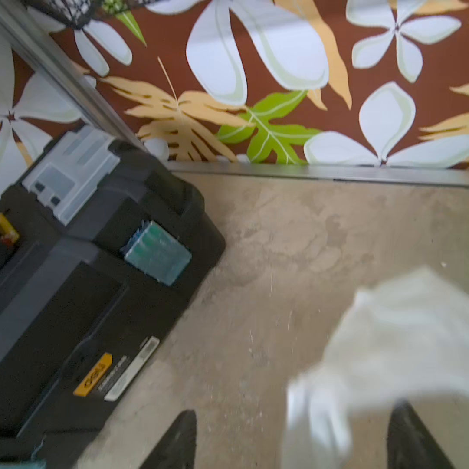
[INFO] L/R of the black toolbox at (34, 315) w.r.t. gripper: left
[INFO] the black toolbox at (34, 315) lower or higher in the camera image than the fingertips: higher
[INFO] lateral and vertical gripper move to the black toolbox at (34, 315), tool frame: left by 20.8cm, down by 6.9cm
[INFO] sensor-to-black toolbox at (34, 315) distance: 25.8cm
